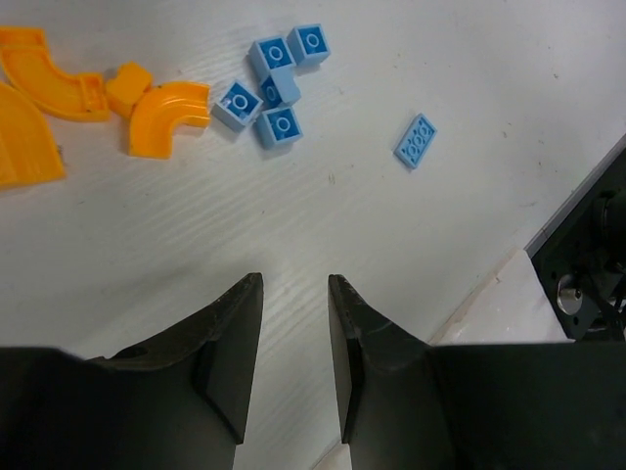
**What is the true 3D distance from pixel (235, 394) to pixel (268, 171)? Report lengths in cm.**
Approximately 11.1 centimetres.

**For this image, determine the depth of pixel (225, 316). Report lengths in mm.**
That's 99 millimetres.

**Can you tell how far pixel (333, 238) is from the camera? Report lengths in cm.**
Pixel (333, 238) sits about 19.8 centimetres away.

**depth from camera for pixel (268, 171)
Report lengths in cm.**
I'd estimate 18.4 centimetres.

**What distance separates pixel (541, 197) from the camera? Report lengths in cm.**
28.5 centimetres, roughly.

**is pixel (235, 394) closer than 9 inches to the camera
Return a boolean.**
True

